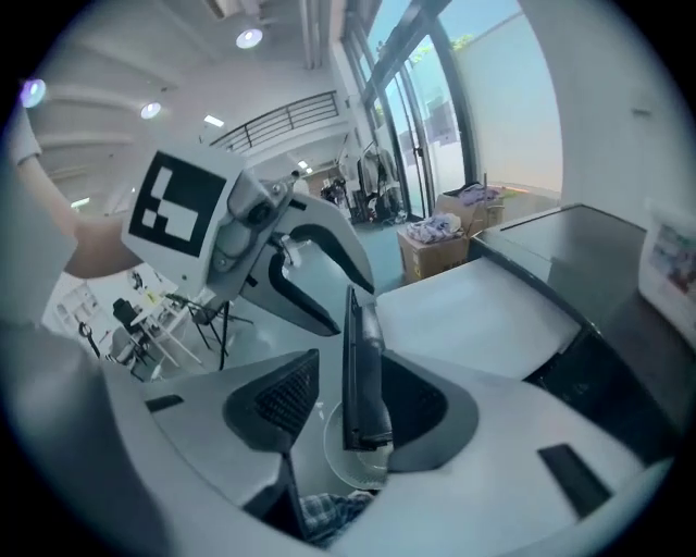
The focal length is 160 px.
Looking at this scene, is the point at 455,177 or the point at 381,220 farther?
the point at 381,220

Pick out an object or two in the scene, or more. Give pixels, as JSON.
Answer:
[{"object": "panel", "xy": [359, 371]}]

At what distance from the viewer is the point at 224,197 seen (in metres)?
0.08

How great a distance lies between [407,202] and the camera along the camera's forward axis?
112.94 inches

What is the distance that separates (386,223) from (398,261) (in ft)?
5.09

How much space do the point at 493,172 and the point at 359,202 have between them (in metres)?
3.04

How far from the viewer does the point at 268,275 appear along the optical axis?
0.409 ft

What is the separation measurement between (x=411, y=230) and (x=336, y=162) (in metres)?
4.47

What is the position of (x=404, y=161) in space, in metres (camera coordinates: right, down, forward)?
(0.872, -1.880, 2.405)

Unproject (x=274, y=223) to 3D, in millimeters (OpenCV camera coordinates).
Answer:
(-60, -38, 117)

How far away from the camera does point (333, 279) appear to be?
6.509 ft

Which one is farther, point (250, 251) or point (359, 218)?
point (359, 218)

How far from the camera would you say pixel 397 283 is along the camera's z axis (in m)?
1.62

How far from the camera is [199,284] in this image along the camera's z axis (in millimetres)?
85

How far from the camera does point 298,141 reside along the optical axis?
3.71 meters

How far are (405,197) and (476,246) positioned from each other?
9.957 ft

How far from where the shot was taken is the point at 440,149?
58.49 inches
